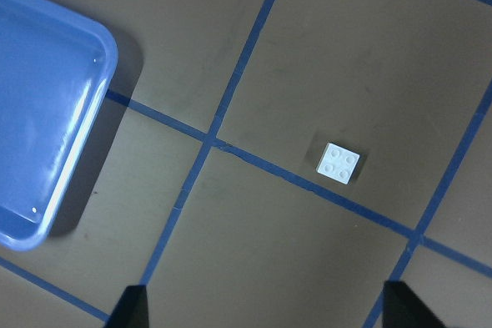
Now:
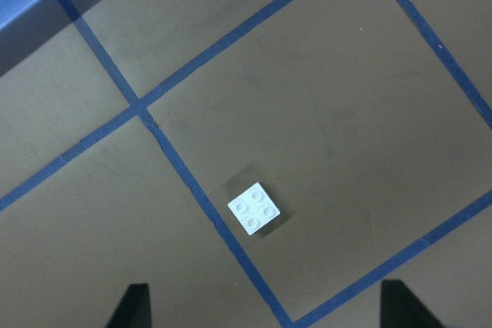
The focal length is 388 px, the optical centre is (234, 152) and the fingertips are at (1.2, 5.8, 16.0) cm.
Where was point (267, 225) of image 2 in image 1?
[355, 169]
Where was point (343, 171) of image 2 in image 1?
[387, 98]
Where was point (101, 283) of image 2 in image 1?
[256, 280]
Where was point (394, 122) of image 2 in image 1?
[404, 40]
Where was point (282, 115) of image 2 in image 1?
[317, 84]
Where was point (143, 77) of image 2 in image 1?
[200, 116]
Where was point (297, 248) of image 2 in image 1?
[386, 174]
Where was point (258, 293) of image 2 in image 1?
[375, 223]
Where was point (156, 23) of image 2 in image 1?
[187, 72]
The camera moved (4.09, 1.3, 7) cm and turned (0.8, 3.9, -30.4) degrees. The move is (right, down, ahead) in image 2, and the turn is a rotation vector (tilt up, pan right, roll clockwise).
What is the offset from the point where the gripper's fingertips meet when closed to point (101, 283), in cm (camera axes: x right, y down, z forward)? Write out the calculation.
Same point in image 1: (256, 280)
Lens distortion: small
With the camera's turn undone = (256, 280) rotated by (-0.8, -3.9, 30.4) degrees = (161, 273)
Shift in x = 161 - 101 = 60 px
Pixels from centre = 161 - 234 = -73 px
Depth = (focal length · move right - pixels from centre · move ahead) / shift = (388 · 4.09 - (-73) · 7) / 60 = (1586.92 - (-511)) / 60 = 2097.92 / 60 = 35.0 cm
Right of the camera = (x - centre x) · depth / focal length = (101 - 234) · 35.0 / 388 = -12.0 cm
Down from the camera = (y - centre y) · depth / focal length = (283 - 152) · 35.0 / 388 = 11.8 cm
From the fingertips = (right, down, depth) - fingertips = (-12.0, 11.8, 35.0) - (1.2, 5.8, 16.0) = (-13.2, 6.0, 19.0) cm
Between the fingers? no
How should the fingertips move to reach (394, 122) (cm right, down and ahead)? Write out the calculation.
Same point in image 1: (404, 40)
Lens distortion: small
With the camera's turn undone = (404, 40) rotated by (-0.8, -3.9, 30.4) degrees = (405, 140)
Shift in y = 140 - 122 = 18 px
Pixels from centre = 140 - 152 = -12 px
Depth = (focal length · move down - pixels from centre · move ahead) / shift = (388 · 1.3 - (-12) · 7) / 18 = (504.4 - (-84)) / 18 = 588.4 / 18 = 32.7 cm
Right of the camera = (x - centre x) · depth / focal length = (394 - 234) · 32.7 / 388 = 13.5 cm
Down from the camera = (y - centre y) · depth / focal length = (122 - 152) · 32.7 / 388 = -2.5 cm
From the fingertips = (right, down, depth) - fingertips = (13.5, -2.5, 32.7) - (1.2, 5.8, 16.0) = (12.3, -8.3, 16.7) cm
Between the fingers? no
